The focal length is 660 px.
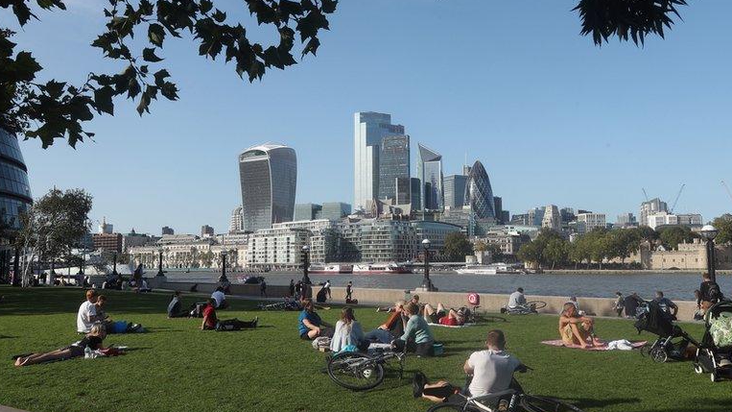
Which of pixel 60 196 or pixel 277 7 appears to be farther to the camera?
pixel 60 196

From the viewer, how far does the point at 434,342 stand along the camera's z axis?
12.8m

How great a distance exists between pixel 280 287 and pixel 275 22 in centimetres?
3883

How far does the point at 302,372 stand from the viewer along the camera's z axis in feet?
35.9

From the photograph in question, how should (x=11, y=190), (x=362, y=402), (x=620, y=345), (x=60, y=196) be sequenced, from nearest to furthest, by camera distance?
(x=362, y=402)
(x=620, y=345)
(x=60, y=196)
(x=11, y=190)

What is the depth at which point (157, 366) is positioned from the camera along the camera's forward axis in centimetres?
1160

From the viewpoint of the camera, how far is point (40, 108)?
208 inches

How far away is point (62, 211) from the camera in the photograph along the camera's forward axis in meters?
58.3

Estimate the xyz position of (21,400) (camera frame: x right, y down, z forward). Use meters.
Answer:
(-4.61, 2.60, 8.79)

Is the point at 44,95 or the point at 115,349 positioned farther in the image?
the point at 115,349

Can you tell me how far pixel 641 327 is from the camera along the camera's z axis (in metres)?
12.8

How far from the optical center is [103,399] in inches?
348

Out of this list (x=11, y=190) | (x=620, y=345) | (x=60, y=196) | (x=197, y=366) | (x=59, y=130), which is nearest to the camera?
(x=59, y=130)

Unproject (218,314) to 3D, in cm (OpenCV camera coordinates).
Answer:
(-539, 395, 2397)

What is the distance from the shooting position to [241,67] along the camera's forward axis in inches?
235

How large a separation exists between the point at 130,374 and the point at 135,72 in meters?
6.70

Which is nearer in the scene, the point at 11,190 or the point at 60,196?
the point at 60,196

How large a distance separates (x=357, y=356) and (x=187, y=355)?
15.0 ft

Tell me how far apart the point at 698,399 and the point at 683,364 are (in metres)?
2.89

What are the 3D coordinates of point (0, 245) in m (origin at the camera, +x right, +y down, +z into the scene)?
(-40.78, 4.38, 73.11)

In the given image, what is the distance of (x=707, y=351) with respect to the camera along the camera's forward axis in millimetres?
10045

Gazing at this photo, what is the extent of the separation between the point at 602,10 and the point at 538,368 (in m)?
7.51

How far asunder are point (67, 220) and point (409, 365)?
54.3 meters
